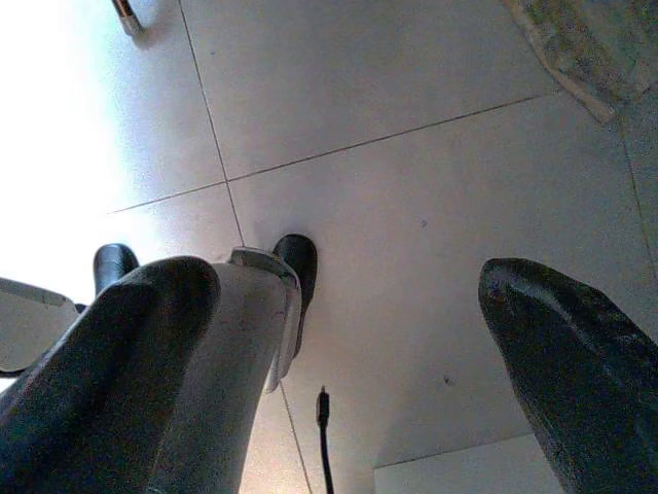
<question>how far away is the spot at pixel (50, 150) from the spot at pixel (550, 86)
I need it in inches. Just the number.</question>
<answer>29.8</answer>
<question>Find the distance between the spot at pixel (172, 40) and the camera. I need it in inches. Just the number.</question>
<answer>23.8</answer>
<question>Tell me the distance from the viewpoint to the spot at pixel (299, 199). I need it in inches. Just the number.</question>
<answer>24.6</answer>
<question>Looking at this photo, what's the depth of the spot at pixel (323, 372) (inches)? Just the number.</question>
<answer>26.1</answer>
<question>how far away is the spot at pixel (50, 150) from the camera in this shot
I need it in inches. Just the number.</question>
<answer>24.9</answer>
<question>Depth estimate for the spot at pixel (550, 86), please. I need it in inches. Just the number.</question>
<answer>23.9</answer>
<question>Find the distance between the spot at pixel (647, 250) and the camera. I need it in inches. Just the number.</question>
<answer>25.1</answer>
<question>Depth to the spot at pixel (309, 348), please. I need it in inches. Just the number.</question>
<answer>25.9</answer>
